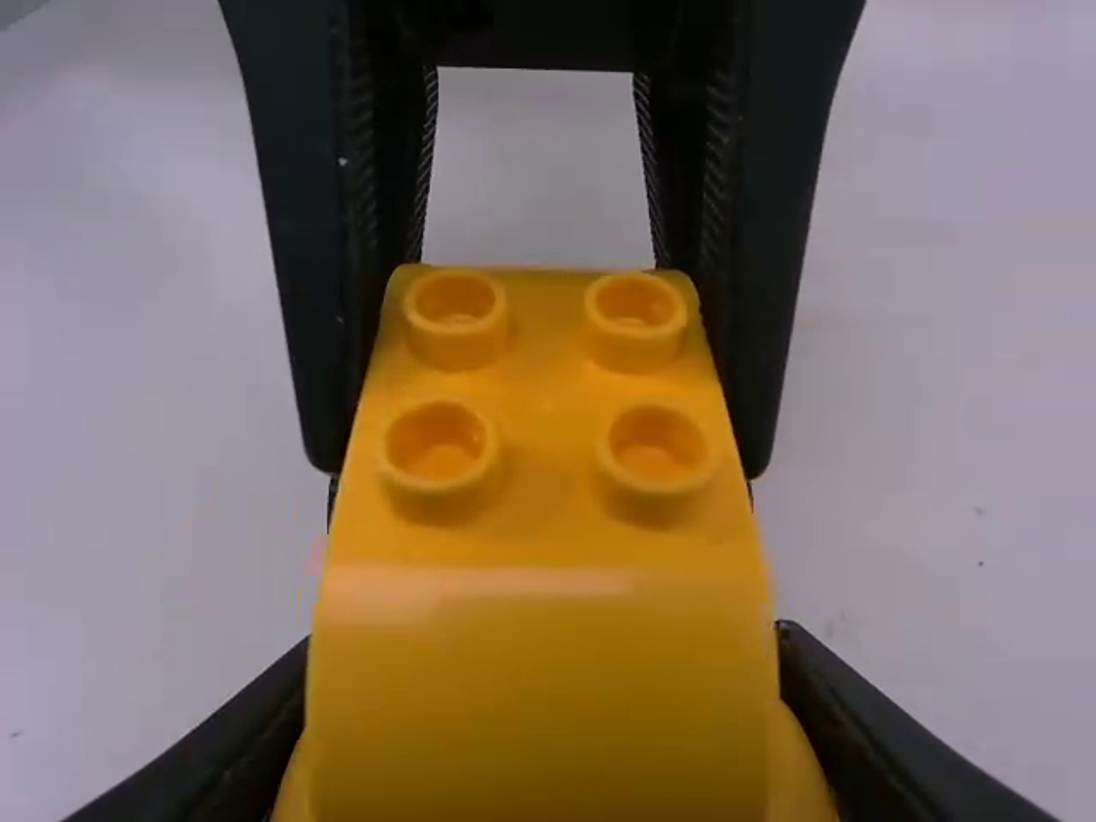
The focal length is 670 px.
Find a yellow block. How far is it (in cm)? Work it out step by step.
Pixel: (545, 643)
Endpoints: (331, 543), (757, 543)
Size in pixels = 757 - 331 = 426 px
Actual size: about 3.4 cm
Depth = focal length * actual size / size in pixels = 670 * 3.4 / 426 = 5.3 cm
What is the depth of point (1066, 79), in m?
0.245
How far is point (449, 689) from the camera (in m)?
0.049
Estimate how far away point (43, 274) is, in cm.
17.4
